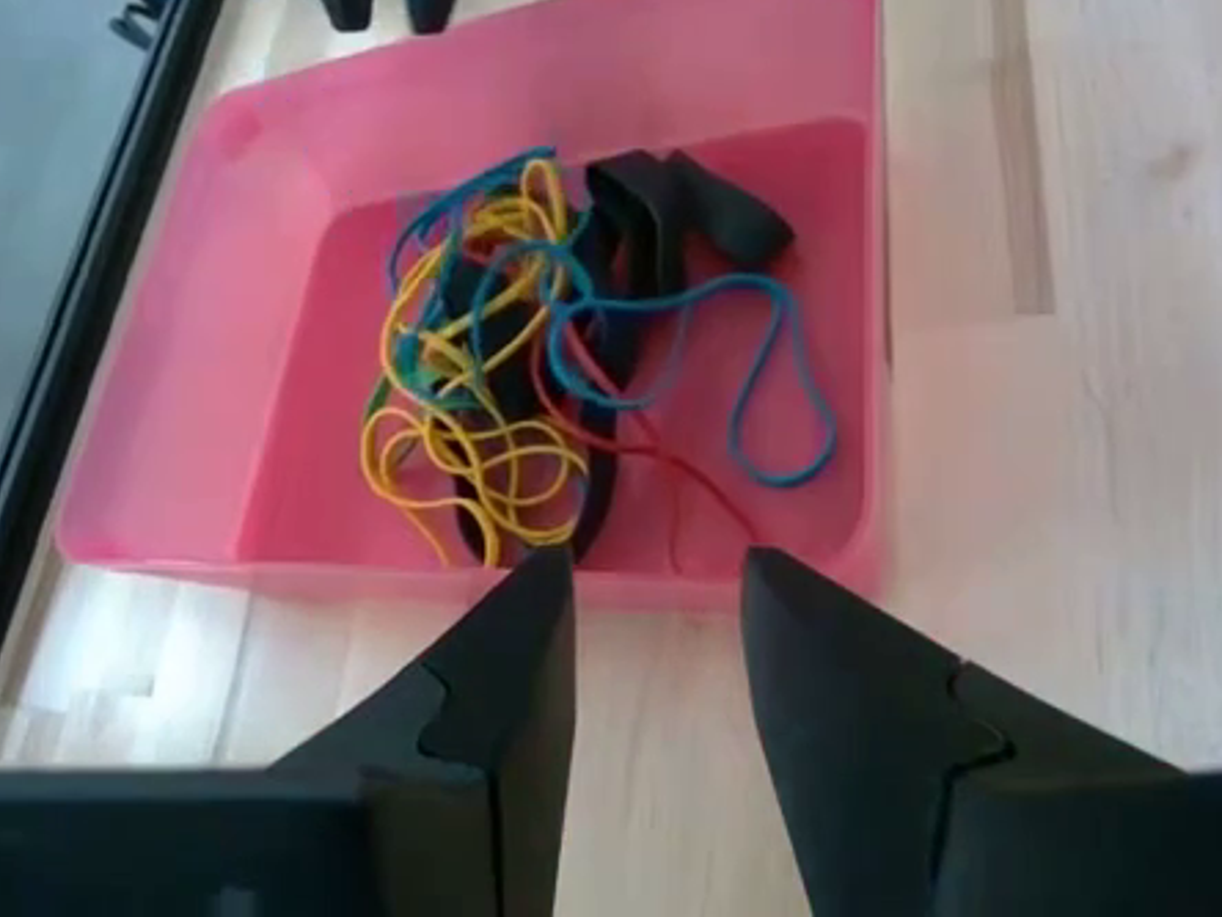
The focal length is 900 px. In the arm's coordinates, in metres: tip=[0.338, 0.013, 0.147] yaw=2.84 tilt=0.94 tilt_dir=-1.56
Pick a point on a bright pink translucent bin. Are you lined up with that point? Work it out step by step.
Bright pink translucent bin: pixel (703, 59)
Going straight down, the gripper lands at: (840, 768)
Offset right in the picture ≈ -0.006 m
Offset up in the picture ≈ 0.209 m
Picture right, in the arm's axes = (cos(yaw), sin(yaw)) = (cos(2.84), sin(2.84)) = (-0.955, 0.297)
Picture up, in the arm's axes = (-sin(yaw), cos(yaw)) = (-0.297, -0.955)
Move = offset right · picture right + offset up · picture up = -0.006 · (-0.955, 0.297) + 0.209 · (-0.297, -0.955) = (-0.056, -0.201) m
Goal = tip + move = (0.338, 0.013) + (-0.056, -0.201) = (0.282, -0.188) m
Distance to move = √((-0.056)² + (-0.201)²) = 0.209 m
Lined up (within 0.02 m)? 0.209 ≥ 0.02, so no
